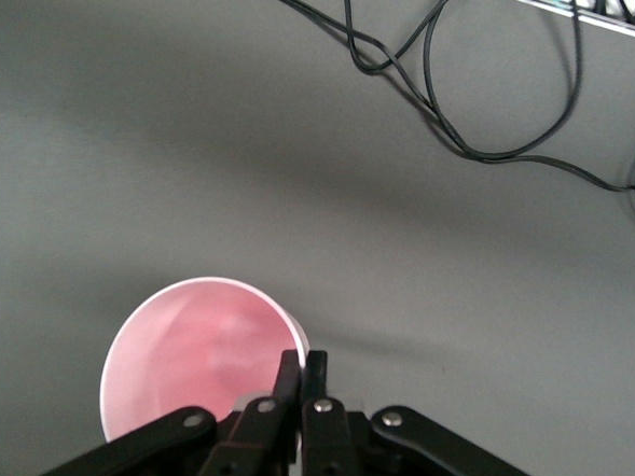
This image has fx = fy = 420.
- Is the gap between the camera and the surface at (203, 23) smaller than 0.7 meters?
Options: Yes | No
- Yes
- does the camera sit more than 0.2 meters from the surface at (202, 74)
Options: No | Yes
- Yes
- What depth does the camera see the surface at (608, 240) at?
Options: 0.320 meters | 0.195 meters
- 0.320 meters
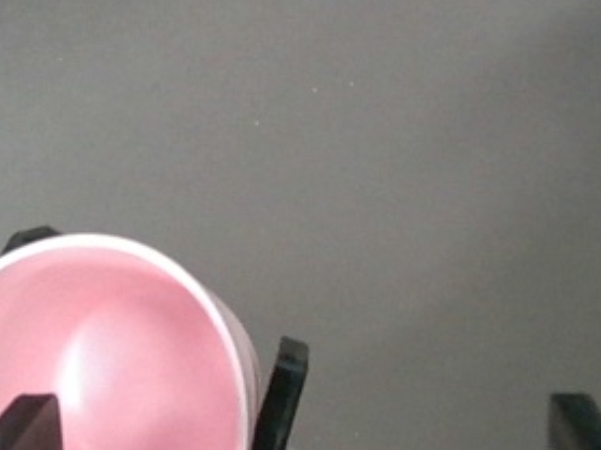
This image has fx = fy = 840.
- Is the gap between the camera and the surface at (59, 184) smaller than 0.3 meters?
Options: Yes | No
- No
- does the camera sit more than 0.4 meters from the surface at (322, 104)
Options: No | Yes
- Yes
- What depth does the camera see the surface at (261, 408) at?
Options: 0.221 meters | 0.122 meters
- 0.221 meters
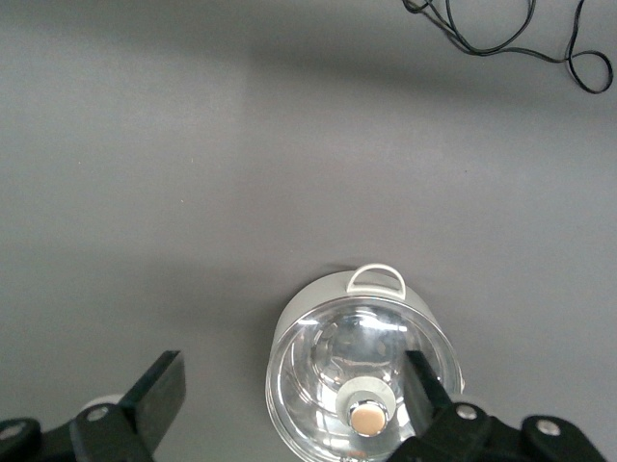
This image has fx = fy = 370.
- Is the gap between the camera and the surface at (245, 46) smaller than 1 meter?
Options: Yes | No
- Yes
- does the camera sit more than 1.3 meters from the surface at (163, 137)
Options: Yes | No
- No
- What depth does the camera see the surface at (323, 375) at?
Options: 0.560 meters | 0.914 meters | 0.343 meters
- 0.560 meters
